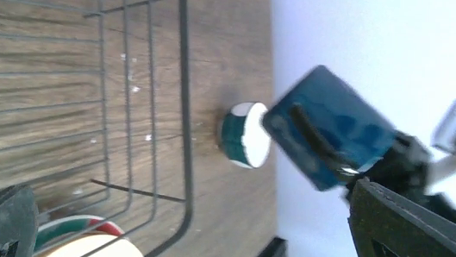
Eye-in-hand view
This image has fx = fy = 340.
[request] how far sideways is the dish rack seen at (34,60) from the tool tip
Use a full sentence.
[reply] The side offset from the fingertips to the dish rack seen at (34,60) works out to 14.4 centimetres to the left.
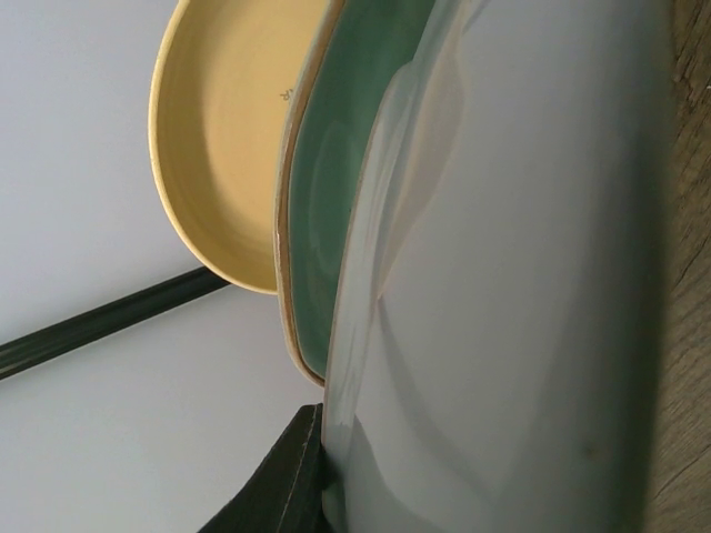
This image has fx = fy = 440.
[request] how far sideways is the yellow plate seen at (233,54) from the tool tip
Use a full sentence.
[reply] The side offset from the fingertips to the yellow plate seen at (233,54) works out to 5.6 centimetres to the left.
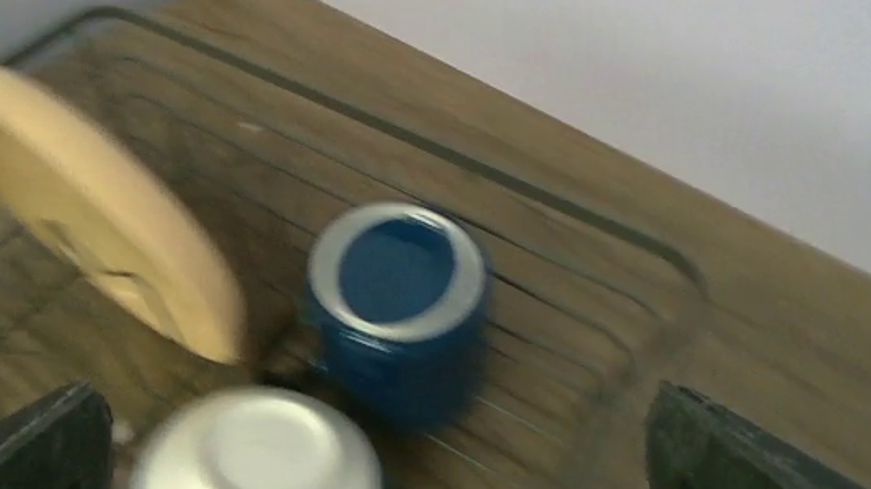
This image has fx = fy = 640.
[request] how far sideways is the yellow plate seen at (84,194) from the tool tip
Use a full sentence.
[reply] The side offset from the fingertips to the yellow plate seen at (84,194) works out to 10.7 centimetres to the left.
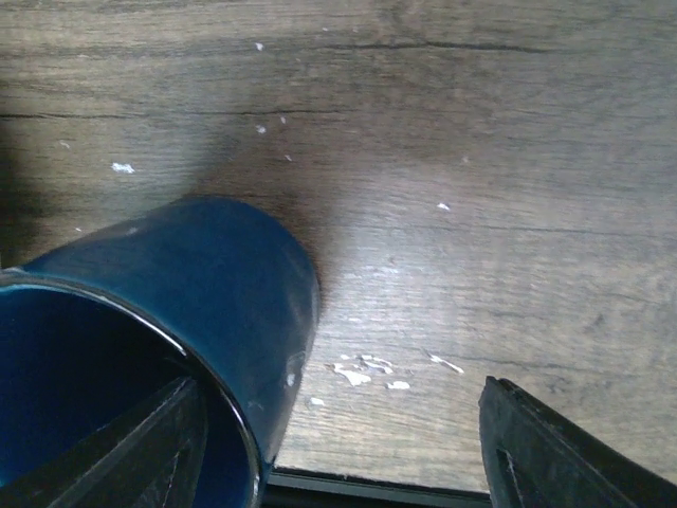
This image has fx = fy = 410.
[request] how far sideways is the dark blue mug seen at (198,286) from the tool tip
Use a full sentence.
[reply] The side offset from the fingertips to the dark blue mug seen at (198,286) works out to 3.5 centimetres to the left.
